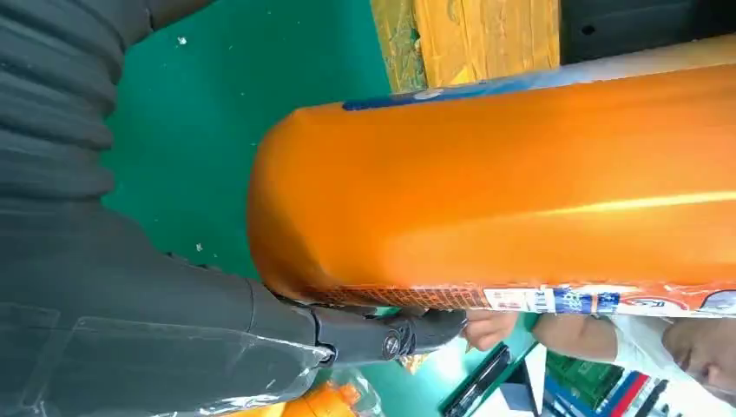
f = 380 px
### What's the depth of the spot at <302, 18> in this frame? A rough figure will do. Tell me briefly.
The depth is 22 cm.

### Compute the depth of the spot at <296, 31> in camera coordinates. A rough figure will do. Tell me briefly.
It's about 23 cm away.

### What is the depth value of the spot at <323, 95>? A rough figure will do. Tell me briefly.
26 cm or so.

